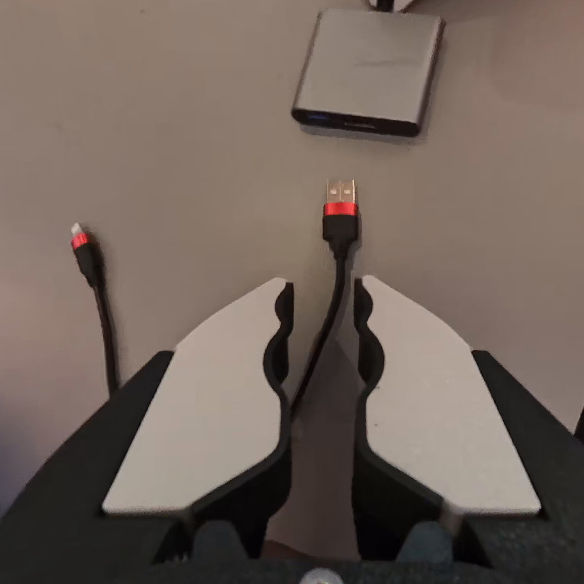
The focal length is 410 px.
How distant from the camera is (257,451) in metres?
0.070

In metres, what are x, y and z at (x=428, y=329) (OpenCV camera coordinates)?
(0.035, 0.010, 0.098)

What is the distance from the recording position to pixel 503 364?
5.77 inches

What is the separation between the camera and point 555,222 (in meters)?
0.153

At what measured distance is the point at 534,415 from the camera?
7.3cm

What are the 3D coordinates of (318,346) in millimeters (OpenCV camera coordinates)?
(12, 23, 164)

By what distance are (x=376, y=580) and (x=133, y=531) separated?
0.117 feet

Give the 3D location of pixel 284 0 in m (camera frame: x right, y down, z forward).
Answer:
(-0.002, -0.146, 0.215)

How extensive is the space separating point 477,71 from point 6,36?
26.5cm

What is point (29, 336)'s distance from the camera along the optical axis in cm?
20.8

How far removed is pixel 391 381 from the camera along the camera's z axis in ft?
0.272

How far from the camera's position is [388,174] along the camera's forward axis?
0.583 feet

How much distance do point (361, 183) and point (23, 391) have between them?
18.3cm

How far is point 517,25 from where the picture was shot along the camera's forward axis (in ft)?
0.582

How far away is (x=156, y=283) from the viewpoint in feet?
0.643
